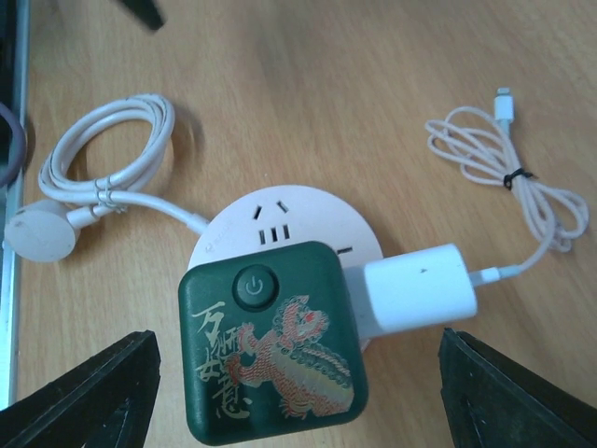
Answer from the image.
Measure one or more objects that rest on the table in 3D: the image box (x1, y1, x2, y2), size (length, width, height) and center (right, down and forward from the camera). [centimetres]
white charging cable: [425, 89, 590, 287]; [11.4, 7.7, 2.7]; [11.2, -1.7, 19.1] cm
white coiled power cord: [5, 94, 208, 262]; [11.5, 11.5, 3.4]; [-11.9, -3.8, 23.6] cm

